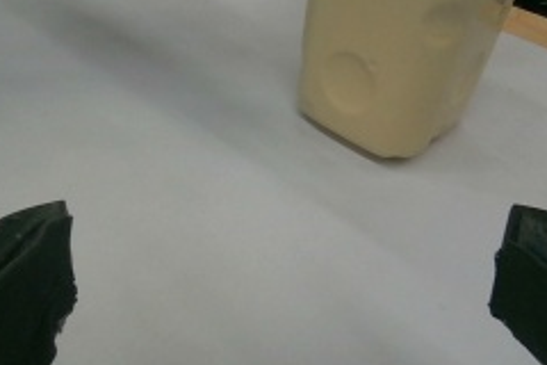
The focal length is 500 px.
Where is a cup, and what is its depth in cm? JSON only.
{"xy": [411, 35], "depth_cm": 21.4}
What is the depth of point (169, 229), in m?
0.239
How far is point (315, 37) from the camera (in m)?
0.253
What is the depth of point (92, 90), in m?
0.316
